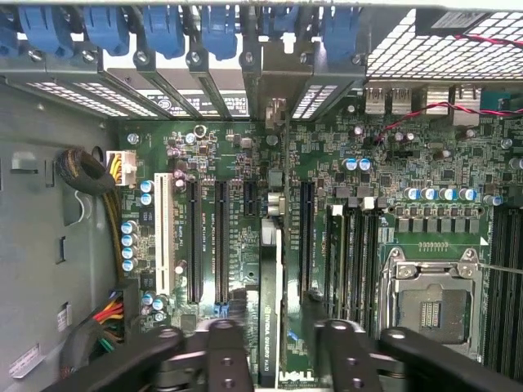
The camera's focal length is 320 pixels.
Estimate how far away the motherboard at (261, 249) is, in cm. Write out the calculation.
True size ≈ 27.0 cm
Edge pixels: (126, 253), (492, 243)
Apparent size = √((492 − 126)² + (253 − 243)²) = 366 px
Depth = focal length × true size ÷ apparent size = 320 × 27.0 ÷ 366 = 23.6 cm
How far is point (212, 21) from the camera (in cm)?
10.6
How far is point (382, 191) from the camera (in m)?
0.23
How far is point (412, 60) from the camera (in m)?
0.16
